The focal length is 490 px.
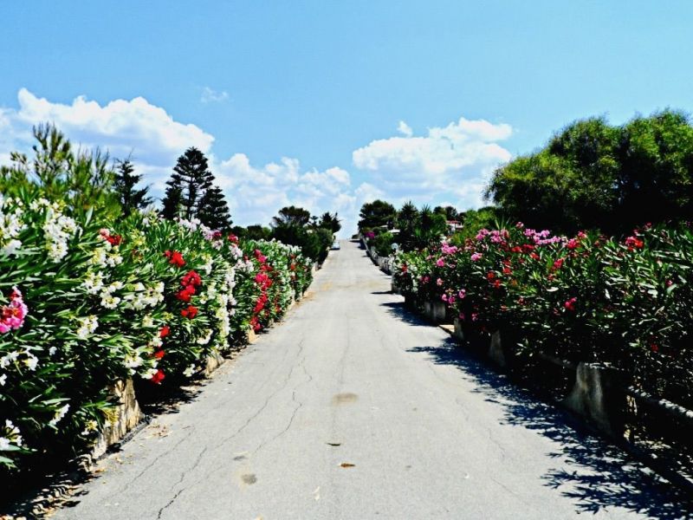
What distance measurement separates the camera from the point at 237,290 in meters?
11.2

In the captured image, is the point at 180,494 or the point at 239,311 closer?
the point at 180,494

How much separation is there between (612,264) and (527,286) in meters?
1.67

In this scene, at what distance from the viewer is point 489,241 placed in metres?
11.1

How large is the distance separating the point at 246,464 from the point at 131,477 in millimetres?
1112

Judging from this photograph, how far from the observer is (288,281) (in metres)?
21.3

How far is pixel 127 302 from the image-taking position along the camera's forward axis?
5.39m

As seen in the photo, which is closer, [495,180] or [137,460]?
[137,460]

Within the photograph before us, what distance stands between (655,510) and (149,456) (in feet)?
16.1

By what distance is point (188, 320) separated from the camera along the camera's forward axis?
23.4 ft

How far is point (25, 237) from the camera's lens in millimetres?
3803

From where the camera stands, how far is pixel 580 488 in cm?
448

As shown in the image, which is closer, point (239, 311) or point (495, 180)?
point (239, 311)

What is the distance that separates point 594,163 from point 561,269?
42.0 metres

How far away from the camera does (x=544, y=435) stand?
5871 millimetres

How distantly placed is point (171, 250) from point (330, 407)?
3299mm

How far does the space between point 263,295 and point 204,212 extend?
64246 mm

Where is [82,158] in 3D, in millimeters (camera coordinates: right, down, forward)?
(-5006, -1932, 9305)

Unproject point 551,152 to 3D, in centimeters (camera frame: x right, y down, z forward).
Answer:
(1989, -1047, 4759)

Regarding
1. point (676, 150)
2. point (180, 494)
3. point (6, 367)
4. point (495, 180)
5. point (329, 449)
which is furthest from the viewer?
point (495, 180)

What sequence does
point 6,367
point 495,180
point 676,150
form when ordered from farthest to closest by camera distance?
point 495,180, point 676,150, point 6,367

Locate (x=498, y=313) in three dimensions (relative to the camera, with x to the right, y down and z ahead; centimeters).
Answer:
(297, 104, 958)

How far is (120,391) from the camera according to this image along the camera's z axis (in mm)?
5777
